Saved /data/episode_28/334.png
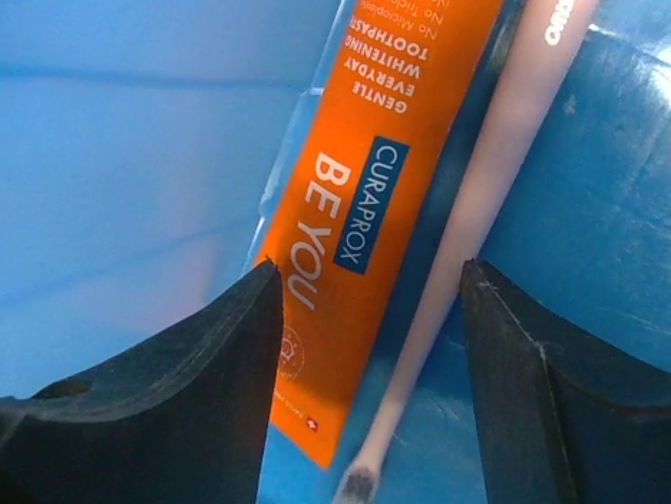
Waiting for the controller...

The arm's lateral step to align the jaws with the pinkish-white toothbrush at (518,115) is 0.039 m to the right.
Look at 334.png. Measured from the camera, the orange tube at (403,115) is 0.129 m away.
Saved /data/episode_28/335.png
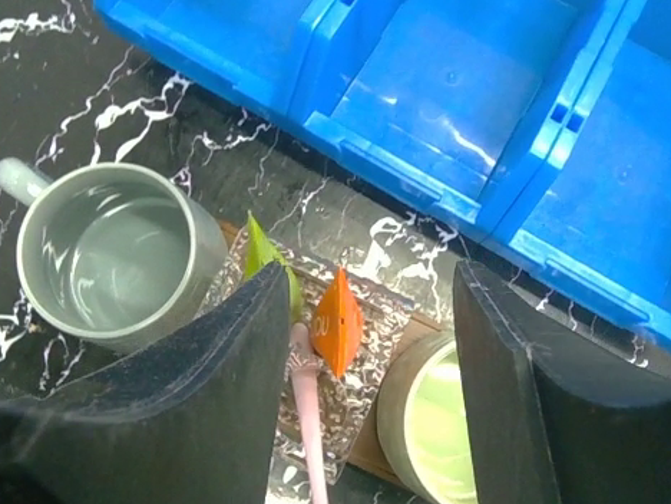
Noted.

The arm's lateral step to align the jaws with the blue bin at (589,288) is 0.143 m to the right.
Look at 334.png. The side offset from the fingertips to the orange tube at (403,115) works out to 0.013 m to the right.
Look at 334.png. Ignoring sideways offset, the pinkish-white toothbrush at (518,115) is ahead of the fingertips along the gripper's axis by 0.021 m.
